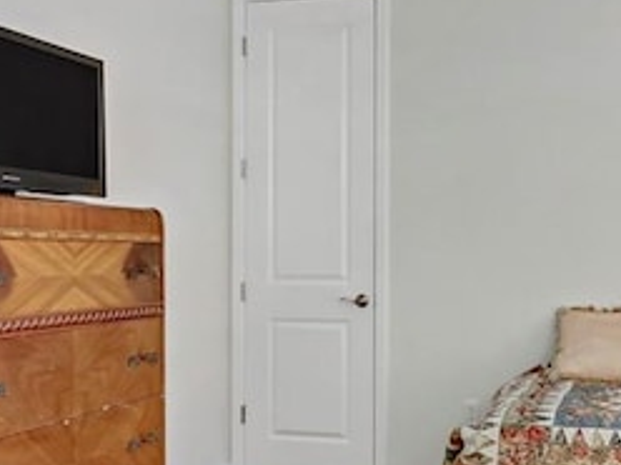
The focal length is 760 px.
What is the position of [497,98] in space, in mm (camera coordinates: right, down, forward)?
(883, -637, 3529)

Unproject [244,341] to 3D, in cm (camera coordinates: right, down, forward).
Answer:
(-30, 55, 403)

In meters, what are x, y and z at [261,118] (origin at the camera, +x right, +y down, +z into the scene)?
(-0.21, -0.57, 4.03)

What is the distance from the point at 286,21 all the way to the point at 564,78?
1434mm

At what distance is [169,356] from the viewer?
3.63m

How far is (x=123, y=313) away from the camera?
2589 mm

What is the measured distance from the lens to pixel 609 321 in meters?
3.12

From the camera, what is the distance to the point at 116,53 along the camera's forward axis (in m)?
3.38

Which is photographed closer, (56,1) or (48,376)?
(48,376)

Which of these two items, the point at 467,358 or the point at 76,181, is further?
the point at 467,358

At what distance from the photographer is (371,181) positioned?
12.4 ft

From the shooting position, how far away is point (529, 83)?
3465 mm

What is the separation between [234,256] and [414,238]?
94cm

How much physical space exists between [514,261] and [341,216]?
889mm

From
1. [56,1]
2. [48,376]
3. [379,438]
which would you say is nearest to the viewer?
[48,376]

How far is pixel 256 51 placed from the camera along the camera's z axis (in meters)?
4.06

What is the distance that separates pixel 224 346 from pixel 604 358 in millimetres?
1915

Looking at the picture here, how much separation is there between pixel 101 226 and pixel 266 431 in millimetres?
1829

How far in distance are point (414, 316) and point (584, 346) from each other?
2.90 ft

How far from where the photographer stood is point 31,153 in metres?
2.57

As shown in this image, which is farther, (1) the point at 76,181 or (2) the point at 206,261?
(2) the point at 206,261

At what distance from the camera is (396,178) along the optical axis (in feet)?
12.2

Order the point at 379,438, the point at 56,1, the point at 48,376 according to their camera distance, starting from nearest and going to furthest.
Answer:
the point at 48,376
the point at 56,1
the point at 379,438
